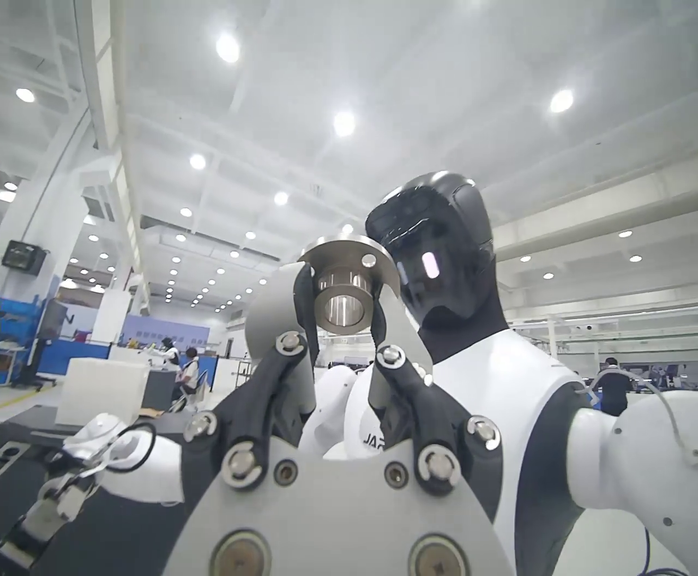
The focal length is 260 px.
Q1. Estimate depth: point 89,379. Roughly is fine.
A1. 0.9m.

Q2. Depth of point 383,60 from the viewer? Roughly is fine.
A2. 2.7m.

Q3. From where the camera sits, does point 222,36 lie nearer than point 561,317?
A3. Yep.

